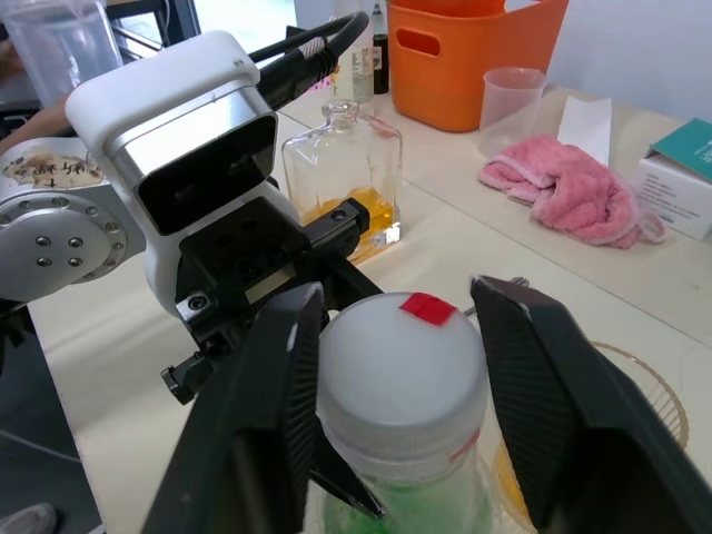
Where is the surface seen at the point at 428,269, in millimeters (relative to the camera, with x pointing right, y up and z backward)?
(66, -7, -398)

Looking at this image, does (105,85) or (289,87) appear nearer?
(105,85)

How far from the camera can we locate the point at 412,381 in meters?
0.089

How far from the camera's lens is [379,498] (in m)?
0.104

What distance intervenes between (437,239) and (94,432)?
0.320 metres

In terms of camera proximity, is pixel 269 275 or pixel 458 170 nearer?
pixel 269 275

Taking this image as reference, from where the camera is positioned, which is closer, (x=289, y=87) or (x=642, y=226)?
(x=289, y=87)

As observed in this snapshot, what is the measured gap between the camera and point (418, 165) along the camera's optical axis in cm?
53.3

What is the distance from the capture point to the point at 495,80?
0.532 metres

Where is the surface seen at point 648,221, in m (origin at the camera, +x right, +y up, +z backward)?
(0.277, 0.038, -0.409)

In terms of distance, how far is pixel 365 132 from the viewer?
0.346 meters

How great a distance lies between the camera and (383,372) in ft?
0.298

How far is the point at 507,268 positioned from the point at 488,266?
17 millimetres

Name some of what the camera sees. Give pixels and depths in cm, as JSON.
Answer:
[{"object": "square bottle", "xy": [343, 177], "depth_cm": 35.0}]

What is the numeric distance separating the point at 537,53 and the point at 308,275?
0.607 meters

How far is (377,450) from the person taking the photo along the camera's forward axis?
0.086m

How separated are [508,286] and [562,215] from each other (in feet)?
1.197

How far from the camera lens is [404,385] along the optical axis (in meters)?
0.088
